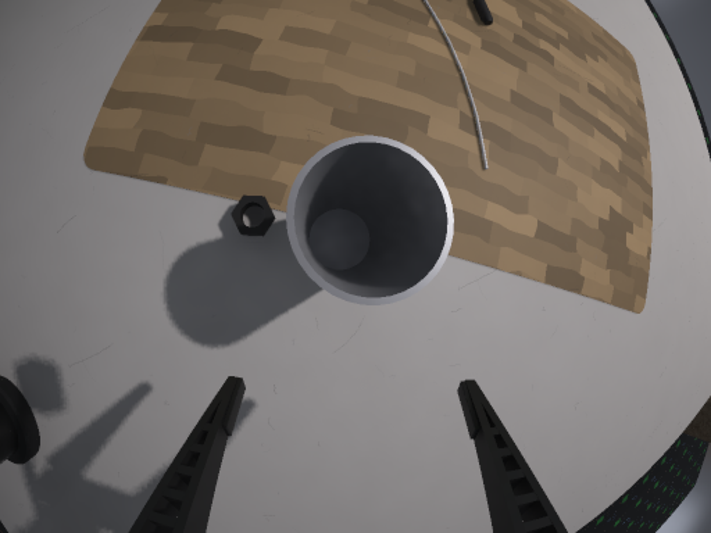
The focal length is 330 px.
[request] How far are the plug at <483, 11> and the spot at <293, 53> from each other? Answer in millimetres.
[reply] 205 mm
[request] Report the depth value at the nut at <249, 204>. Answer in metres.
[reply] 0.211 m
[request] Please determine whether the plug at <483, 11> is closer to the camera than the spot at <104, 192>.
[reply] no
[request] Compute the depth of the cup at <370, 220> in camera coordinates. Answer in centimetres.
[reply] 21.9 cm
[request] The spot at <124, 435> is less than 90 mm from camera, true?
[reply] no
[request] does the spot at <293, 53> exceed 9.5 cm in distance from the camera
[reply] yes
